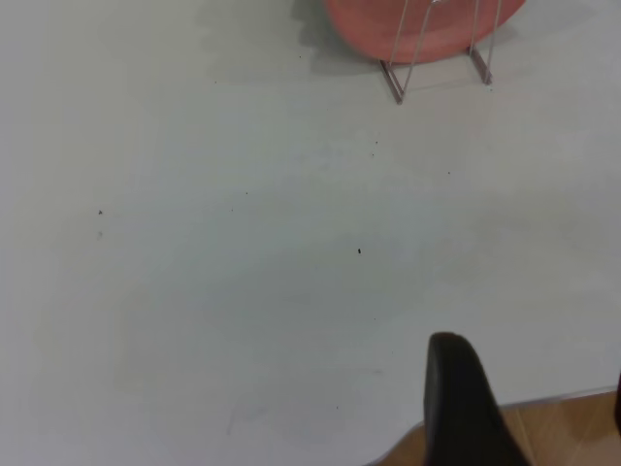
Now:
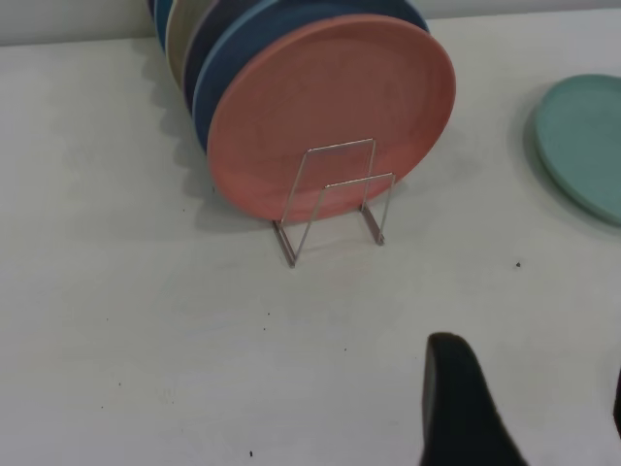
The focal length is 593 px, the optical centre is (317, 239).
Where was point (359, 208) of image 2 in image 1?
[467, 51]
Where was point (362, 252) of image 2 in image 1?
[468, 91]
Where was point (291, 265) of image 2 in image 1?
[398, 102]
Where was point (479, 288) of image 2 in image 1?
[589, 122]
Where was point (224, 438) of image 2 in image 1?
[336, 239]
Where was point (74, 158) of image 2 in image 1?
[205, 16]
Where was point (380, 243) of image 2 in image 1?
[487, 82]
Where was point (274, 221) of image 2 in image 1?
[382, 63]
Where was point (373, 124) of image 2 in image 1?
out of view
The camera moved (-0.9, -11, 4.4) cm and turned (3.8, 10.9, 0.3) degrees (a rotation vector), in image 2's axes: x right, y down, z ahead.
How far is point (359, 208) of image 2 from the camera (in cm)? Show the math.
Match in image 1: (467, 51)
Lens distortion: small
Without the rotation = (467, 51) rotated by (-3.8, -10.9, -0.3) degrees = (349, 98)
Parallax in y = 98 − 208 = -110 px
Pixels from centre = 98 − 239 = -141 px
Depth = (focal length × move down − pixels from centre × move ahead) / parallax = (593 × (-11) − (-141) × 4.4) / (-110) = (-6523 − (-620.4)) / (-110) = -5902.6 / (-110) = 53.7 cm
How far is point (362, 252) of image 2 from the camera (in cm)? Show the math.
Match in image 1: (468, 91)
Lens distortion: small
Without the rotation = (468, 91) rotated by (-3.8, -10.9, -0.3) degrees = (350, 135)
Parallax in y = 135 − 252 = -117 px
Pixels from centre = 135 − 239 = -104 px
Depth = (focal length × move down − pixels from centre × move ahead) / parallax = (593 × (-11) − (-104) × 4.4) / (-117) = (-6523 − (-457.6)) / (-117) = -6065.4 / (-117) = 51.8 cm
